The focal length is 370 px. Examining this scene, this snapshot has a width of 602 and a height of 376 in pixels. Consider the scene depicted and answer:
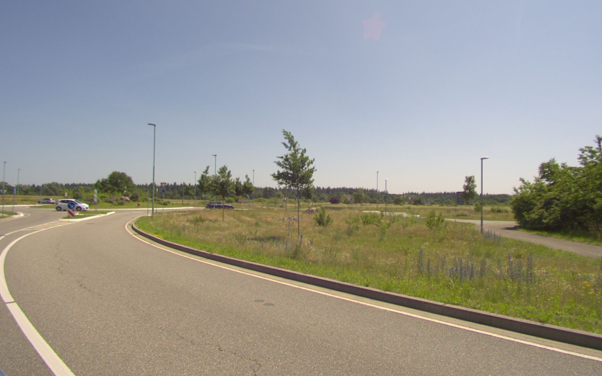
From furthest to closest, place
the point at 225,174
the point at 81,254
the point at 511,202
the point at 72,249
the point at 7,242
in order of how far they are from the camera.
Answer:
the point at 511,202 → the point at 225,174 → the point at 7,242 → the point at 72,249 → the point at 81,254

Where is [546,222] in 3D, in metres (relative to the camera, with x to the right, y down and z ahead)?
(18.59, 2.52, 28.89)

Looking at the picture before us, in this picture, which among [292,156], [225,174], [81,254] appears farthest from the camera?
[225,174]

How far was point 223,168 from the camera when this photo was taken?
2956cm

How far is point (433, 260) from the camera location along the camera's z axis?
42.9 feet

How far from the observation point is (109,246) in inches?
544

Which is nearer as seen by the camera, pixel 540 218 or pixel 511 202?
pixel 540 218

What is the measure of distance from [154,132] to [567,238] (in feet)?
104

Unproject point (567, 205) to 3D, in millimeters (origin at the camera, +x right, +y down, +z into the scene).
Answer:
(19277, 1232, 27707)

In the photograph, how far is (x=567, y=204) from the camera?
2793 centimetres

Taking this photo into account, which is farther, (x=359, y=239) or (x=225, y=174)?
(x=225, y=174)

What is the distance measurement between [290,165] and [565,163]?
29369 mm

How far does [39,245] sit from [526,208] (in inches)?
1408

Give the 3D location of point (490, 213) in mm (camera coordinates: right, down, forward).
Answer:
(31946, 4234, 64102)

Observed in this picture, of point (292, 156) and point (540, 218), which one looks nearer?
point (292, 156)

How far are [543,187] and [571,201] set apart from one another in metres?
6.61

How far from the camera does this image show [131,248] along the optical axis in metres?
13.2

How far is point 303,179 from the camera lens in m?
19.0

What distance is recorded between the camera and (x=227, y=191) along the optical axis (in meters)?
29.4

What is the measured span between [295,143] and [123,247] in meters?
9.55

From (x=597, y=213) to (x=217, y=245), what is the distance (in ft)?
88.0

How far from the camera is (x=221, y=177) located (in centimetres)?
2993

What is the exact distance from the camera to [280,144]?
1931 cm
